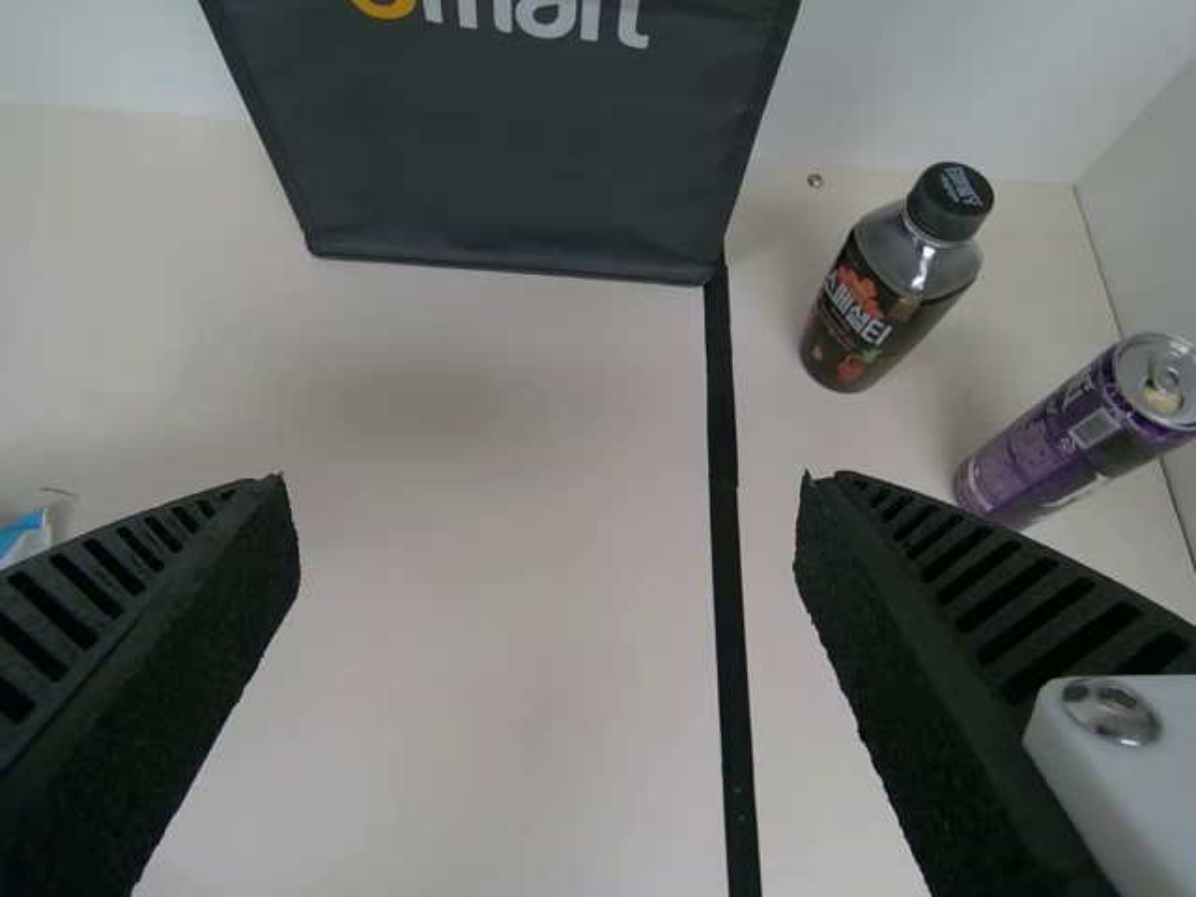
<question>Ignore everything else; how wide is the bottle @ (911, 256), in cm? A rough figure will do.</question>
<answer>approx. 7 cm</answer>
